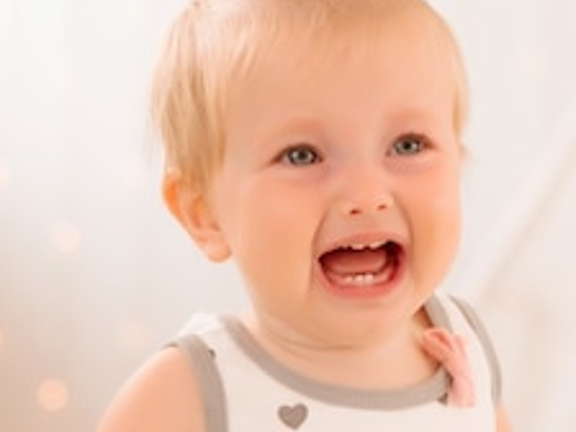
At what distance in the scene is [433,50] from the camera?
3.45 feet

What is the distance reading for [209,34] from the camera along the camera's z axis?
1047 millimetres

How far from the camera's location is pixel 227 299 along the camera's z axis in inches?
146

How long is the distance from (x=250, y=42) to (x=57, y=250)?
109 inches

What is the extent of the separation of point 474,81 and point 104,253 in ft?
2.54

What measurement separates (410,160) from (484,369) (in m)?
0.15

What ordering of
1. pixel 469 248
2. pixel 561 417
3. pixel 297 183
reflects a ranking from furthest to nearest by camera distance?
pixel 469 248
pixel 561 417
pixel 297 183

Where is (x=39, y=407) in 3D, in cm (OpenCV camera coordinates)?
(-47, 37, 380)

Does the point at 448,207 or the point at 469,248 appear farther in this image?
the point at 469,248

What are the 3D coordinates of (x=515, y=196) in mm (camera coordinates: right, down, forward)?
(431, -37, 3745)

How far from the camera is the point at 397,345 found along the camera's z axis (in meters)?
1.09

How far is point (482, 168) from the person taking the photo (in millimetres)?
3747

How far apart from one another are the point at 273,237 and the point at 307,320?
0.05 metres

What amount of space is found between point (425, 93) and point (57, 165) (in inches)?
109

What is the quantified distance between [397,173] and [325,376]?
117 mm

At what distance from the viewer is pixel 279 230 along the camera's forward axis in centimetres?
102

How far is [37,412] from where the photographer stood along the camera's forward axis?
380 cm

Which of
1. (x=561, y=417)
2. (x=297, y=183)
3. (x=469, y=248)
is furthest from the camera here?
(x=469, y=248)

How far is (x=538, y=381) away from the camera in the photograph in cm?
296

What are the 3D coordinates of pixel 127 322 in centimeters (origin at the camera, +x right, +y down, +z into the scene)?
(-30, 20, 377)

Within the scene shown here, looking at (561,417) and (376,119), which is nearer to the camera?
(376,119)

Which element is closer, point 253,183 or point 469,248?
point 253,183

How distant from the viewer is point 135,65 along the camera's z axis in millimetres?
3760
